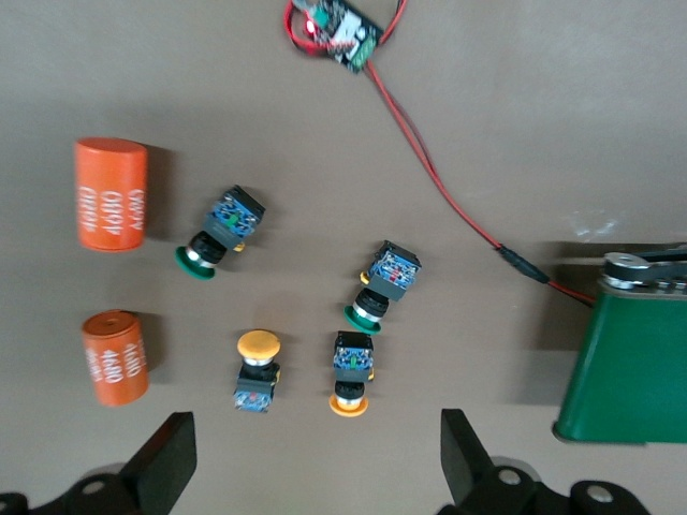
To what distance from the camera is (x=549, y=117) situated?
327mm

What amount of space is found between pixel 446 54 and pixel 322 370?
0.310 meters

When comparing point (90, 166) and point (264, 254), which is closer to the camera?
point (90, 166)

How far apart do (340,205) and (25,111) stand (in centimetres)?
25.8

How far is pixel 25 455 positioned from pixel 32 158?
350 mm

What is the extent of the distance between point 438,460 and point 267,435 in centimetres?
20.0

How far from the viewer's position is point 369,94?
32.0cm

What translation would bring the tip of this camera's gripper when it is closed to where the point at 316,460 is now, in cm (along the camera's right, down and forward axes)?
(-2.5, 16.8, 31.6)

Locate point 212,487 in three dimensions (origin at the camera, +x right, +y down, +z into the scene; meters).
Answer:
(-0.162, 0.271, 0.496)

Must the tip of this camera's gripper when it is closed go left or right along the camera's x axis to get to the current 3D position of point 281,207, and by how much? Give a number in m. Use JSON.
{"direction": "left", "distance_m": 0.046}

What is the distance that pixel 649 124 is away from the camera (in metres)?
0.330

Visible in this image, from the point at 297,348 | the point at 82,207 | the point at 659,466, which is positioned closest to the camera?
the point at 82,207

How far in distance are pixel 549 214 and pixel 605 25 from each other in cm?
14.5

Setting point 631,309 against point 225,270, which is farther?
point 225,270

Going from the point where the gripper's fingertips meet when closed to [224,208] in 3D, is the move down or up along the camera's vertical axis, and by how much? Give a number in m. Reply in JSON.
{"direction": "up", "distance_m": 0.105}

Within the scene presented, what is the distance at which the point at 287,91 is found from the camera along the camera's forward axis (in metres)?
0.318

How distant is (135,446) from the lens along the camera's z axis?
0.469m

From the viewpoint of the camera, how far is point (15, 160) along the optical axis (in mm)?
339

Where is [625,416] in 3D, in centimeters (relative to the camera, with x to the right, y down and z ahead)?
(24.5, 13.6, 36.3)

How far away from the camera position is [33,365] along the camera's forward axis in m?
0.421

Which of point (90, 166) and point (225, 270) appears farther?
point (225, 270)

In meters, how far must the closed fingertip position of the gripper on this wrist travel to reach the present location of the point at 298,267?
0.227

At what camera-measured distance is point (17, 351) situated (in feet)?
1.359

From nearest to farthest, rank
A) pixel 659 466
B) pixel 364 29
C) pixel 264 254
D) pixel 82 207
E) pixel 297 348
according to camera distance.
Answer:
pixel 364 29 < pixel 82 207 < pixel 264 254 < pixel 297 348 < pixel 659 466

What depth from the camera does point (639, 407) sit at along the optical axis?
359mm

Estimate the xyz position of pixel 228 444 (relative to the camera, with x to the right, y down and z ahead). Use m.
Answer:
(-0.135, 0.207, 0.469)

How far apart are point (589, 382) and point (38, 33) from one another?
0.510 meters
